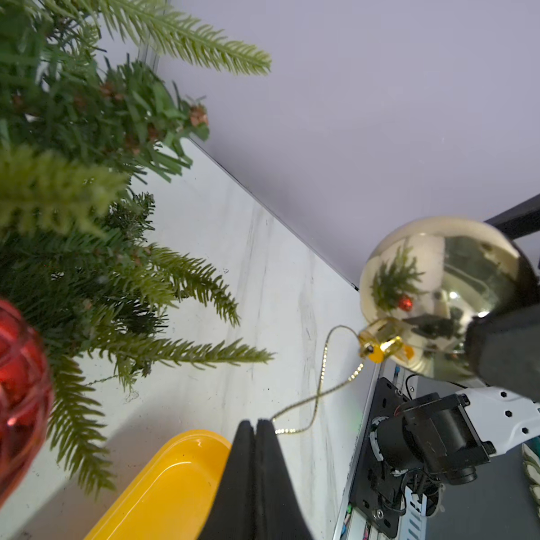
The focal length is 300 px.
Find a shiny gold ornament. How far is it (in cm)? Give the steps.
Position in the image: (447, 272)
Opposite edges: (424, 375), (469, 219)
Apparent size = √((469 − 424)² + (375 − 219)²) = 162 px
True size ≈ 5.6 cm
Depth = focal length × true size ÷ apparent size = 300 × 5.6 ÷ 162 = 10.4 cm
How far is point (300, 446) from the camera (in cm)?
39.6
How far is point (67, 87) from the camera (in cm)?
8.1
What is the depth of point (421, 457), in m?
0.383
